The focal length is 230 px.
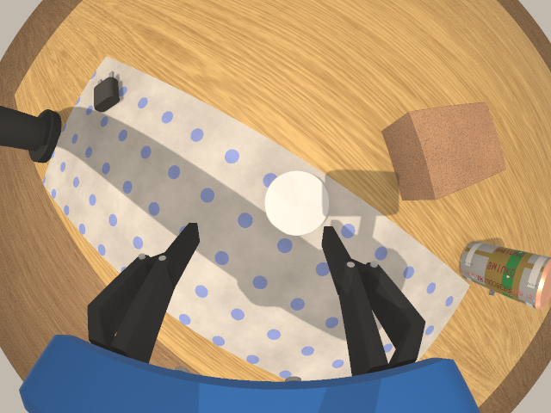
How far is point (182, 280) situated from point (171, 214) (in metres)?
0.074

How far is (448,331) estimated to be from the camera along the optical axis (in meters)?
0.224

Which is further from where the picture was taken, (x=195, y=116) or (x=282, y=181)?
(x=195, y=116)

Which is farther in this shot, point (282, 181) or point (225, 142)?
point (225, 142)

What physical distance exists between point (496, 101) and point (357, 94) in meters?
0.276

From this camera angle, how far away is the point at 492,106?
8.50 inches

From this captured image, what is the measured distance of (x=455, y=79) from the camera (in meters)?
0.217

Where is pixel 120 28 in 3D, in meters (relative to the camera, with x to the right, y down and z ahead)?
(-0.255, -0.292, 0.226)

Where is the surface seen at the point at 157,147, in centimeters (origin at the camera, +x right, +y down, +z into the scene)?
(-13.2, -6.6, 22.5)

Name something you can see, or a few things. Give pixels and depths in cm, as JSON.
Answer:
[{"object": "cylinder", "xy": [296, 202], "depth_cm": 20.3}, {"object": "box", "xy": [443, 150], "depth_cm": 15.9}, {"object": "can", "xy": [509, 273], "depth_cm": 13.4}, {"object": "charger", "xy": [106, 93], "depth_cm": 20.2}]

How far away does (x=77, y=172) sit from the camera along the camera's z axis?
22.8 cm

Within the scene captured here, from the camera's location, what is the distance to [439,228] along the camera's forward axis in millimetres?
222

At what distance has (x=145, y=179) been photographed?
22.6cm

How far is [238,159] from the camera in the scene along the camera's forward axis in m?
0.224

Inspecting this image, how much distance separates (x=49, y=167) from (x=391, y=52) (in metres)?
0.532

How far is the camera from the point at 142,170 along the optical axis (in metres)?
0.226

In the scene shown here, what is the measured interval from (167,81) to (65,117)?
0.675ft
